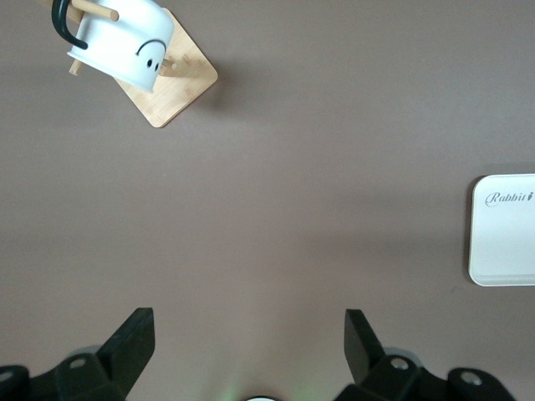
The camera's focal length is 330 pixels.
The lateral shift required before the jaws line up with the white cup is 0.13 metres left.
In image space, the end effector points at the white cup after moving up.
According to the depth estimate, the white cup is 0.33 metres from the camera.
